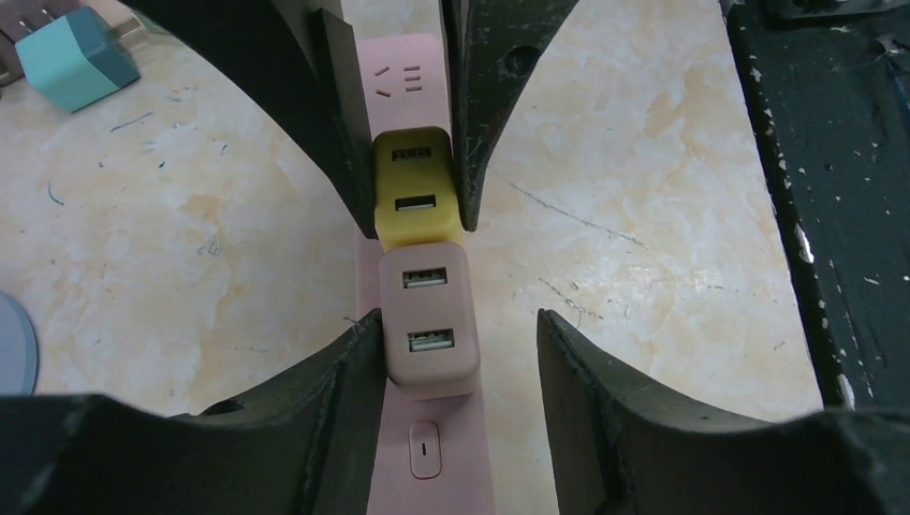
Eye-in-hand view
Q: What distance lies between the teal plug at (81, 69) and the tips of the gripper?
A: 0.255 m
